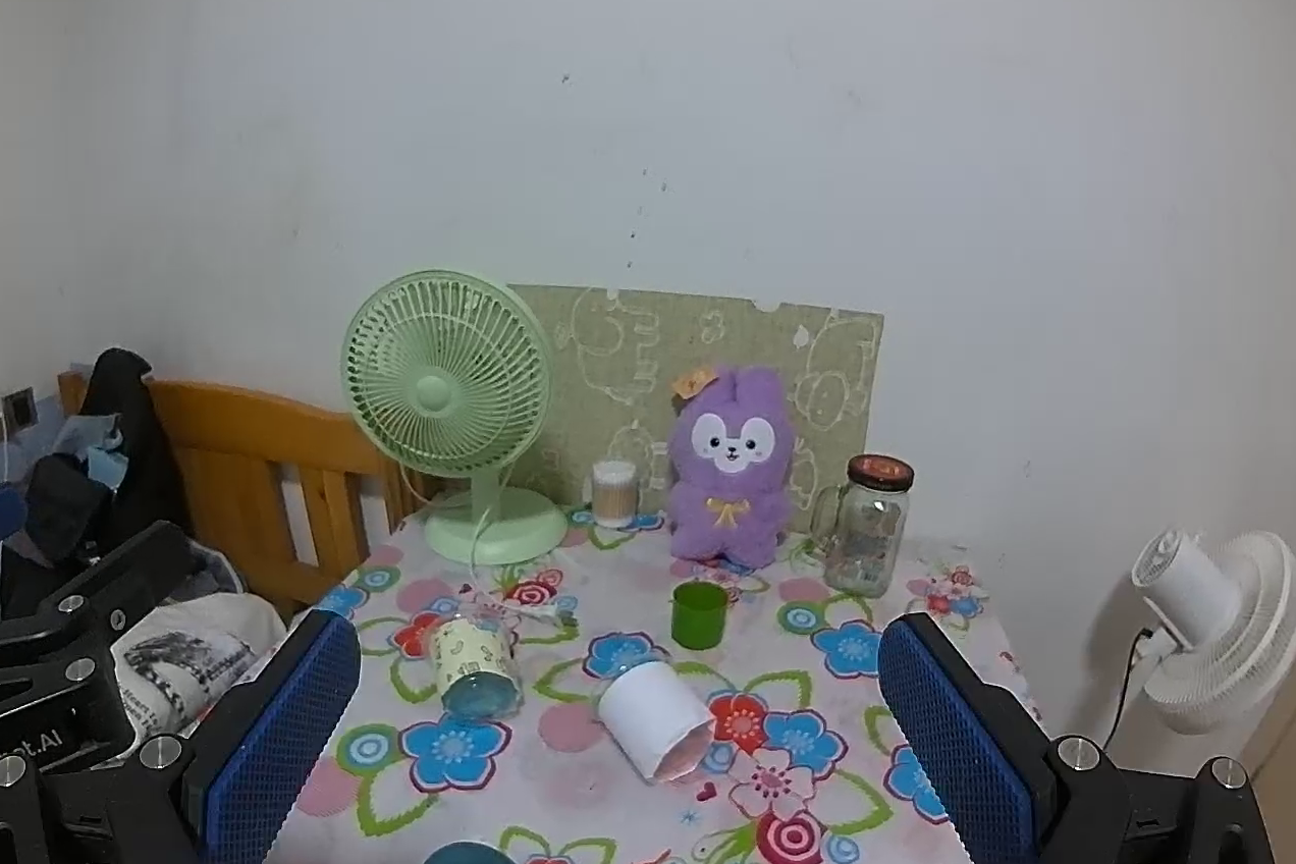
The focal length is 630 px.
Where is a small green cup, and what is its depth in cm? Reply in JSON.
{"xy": [699, 612], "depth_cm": 54.2}
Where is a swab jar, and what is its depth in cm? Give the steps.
Location: (614, 494)
Edges: (615, 460), (615, 528)
Apparent span = 528 − 460 = 68 px
Real span ≈ 8.7 cm
Depth = focal length × real span ÷ apparent span = 630 × 8.7 ÷ 68 = 80.6 cm
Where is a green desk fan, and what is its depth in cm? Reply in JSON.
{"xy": [460, 414], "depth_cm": 58.5}
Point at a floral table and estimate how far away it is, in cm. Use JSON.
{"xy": [786, 821], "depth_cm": 36.7}
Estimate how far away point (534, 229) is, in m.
0.725
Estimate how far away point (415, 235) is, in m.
0.755
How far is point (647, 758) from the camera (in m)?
0.386
